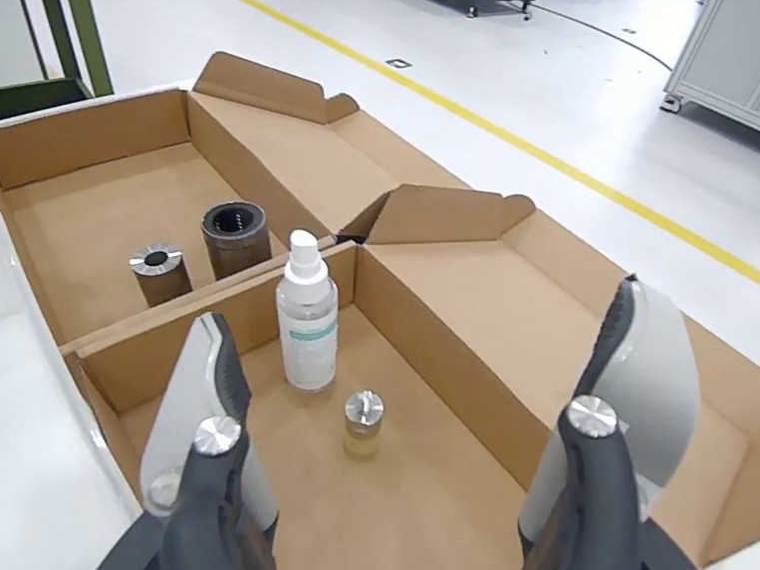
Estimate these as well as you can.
**Would pushing the short metal cylinder at (159, 273) to the left, as seen from the camera, move it toward the white spray bottle at (309, 327)?**
No.

**If a cursor that belongs on the short metal cylinder at (159, 273) sat on the white spray bottle at (309, 327) instead, which way would it be off, right or left?**
Right.

